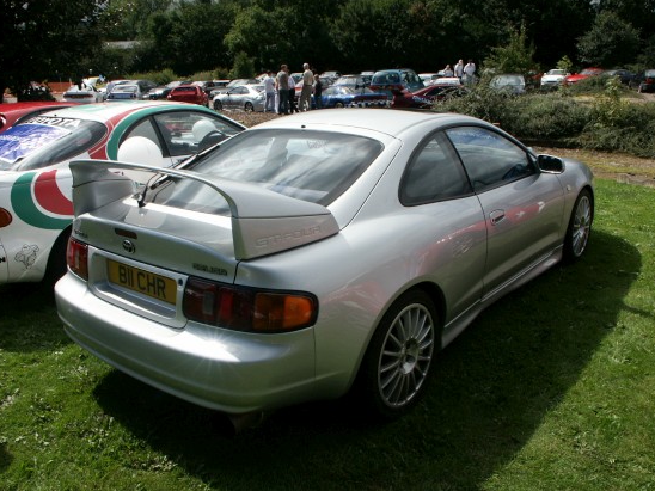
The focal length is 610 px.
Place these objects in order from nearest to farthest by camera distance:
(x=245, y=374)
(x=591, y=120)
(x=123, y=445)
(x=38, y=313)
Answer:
(x=245, y=374)
(x=123, y=445)
(x=38, y=313)
(x=591, y=120)

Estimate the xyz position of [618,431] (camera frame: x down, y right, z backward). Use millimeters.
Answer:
(910, 1420, -2984)

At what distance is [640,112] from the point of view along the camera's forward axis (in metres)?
13.2

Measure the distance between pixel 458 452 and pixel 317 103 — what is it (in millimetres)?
20509

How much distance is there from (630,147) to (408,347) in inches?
446

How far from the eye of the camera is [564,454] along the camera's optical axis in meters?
2.84

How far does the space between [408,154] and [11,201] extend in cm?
276

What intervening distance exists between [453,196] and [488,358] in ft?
3.33

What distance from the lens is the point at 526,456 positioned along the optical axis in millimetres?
2813

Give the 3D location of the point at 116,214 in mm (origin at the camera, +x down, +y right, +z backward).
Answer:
(-155, -1051, -3031)

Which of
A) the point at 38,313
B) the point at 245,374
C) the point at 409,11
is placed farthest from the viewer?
the point at 409,11

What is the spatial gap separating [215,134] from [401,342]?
353 centimetres

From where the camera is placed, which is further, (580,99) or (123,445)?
(580,99)

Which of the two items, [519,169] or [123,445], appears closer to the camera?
[123,445]

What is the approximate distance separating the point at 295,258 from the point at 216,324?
0.43m

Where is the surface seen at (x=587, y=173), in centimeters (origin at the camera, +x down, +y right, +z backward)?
(-61, 222, -523)

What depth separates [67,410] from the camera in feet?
10.5

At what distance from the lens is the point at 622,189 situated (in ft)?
26.3

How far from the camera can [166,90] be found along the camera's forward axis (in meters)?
37.6

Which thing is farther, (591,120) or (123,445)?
(591,120)

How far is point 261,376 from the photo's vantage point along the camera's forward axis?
2.46m

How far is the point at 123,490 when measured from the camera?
8.65ft

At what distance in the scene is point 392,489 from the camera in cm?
263
